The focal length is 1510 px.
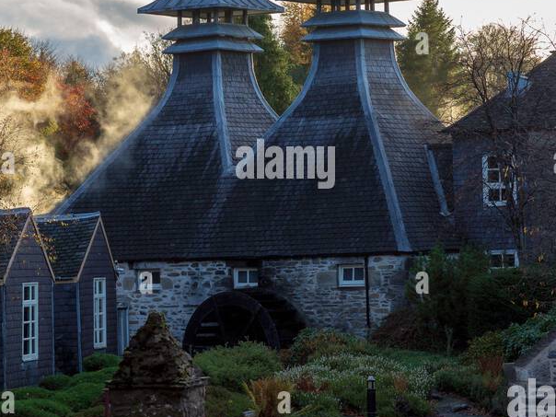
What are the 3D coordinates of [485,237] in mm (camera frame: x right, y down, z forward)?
(5793, 822, 42035)

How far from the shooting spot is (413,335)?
3902cm

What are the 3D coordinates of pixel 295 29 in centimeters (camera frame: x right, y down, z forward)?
(90, -892, 7530)

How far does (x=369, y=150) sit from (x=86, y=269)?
986 centimetres

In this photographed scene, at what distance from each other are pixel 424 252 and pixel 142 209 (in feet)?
30.3

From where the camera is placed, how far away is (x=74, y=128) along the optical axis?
6623 cm

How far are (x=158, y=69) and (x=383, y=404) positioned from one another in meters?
42.4

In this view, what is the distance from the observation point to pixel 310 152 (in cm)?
4471

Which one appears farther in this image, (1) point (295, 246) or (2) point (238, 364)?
(1) point (295, 246)

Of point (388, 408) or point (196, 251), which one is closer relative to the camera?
point (388, 408)

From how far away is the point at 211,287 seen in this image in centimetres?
4417

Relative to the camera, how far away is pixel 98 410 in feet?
95.2

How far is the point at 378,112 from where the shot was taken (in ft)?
147

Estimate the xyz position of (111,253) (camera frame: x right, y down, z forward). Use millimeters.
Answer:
(-4747, 1289, 43087)

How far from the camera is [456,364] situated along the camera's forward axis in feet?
115

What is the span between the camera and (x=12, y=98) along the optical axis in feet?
200

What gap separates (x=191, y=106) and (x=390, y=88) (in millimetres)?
6469

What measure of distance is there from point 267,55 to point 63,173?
10032 mm

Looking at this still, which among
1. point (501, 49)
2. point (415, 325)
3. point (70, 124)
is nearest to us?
point (415, 325)

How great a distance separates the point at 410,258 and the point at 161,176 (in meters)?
9.14

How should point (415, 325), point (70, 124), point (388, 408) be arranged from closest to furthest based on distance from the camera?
point (388, 408) < point (415, 325) < point (70, 124)

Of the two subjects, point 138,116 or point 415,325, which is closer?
point 415,325

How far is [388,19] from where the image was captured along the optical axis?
47.0m
